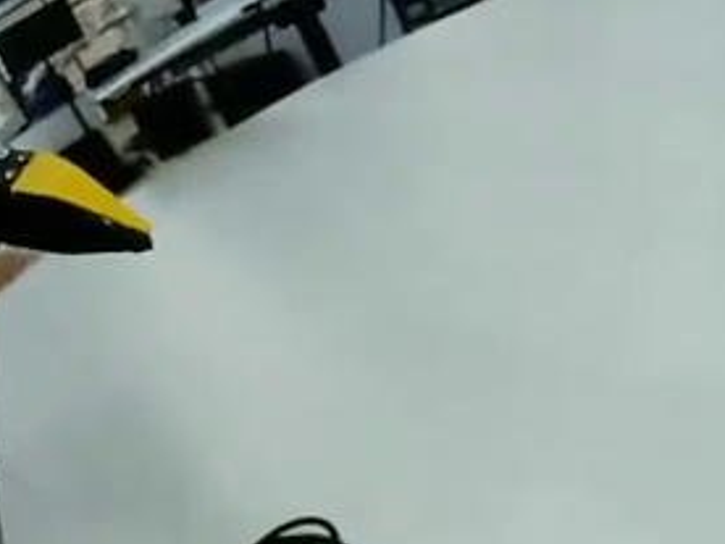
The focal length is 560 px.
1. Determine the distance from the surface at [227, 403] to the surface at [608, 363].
14.5cm
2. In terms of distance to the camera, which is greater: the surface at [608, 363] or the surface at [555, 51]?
the surface at [555, 51]
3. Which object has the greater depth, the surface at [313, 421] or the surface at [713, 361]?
the surface at [313, 421]
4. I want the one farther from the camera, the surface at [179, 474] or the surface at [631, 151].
the surface at [631, 151]
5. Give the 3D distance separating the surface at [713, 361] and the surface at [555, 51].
37.3cm
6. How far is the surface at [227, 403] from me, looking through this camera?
21.4cm
